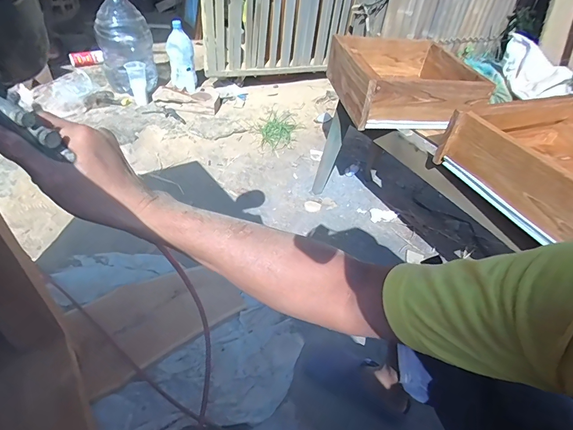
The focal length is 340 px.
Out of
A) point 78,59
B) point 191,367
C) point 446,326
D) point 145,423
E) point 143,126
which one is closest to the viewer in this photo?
point 446,326

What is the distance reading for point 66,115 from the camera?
1.454m

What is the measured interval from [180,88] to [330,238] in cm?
112.3

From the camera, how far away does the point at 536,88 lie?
172.9 centimetres

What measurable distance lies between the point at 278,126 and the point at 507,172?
117.0 centimetres

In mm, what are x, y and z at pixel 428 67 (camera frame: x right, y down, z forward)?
(501, -519, 1205)

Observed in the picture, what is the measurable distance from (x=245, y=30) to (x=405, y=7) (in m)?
0.881

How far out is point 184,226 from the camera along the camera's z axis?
1.135 feet

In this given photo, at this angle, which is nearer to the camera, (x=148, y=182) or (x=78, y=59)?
(x=148, y=182)

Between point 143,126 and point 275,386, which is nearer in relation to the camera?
point 275,386

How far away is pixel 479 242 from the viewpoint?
1218 mm

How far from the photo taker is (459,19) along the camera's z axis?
2085 millimetres

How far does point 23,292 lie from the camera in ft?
2.007

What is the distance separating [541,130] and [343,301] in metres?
0.819

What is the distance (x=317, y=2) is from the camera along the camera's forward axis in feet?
6.013

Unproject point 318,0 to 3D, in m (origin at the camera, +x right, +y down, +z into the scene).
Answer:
(0.169, -1.142, 1.827)

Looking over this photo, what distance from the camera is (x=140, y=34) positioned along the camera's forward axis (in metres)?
1.611

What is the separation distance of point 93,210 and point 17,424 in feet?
1.912

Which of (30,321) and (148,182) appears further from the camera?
(148,182)

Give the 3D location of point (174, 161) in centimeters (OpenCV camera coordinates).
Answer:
(-46.6, -22.4, 143.6)

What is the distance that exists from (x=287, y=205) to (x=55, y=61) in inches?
60.12

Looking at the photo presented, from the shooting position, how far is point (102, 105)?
61.79 inches

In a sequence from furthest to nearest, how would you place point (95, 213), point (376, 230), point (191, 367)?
point (376, 230) → point (191, 367) → point (95, 213)
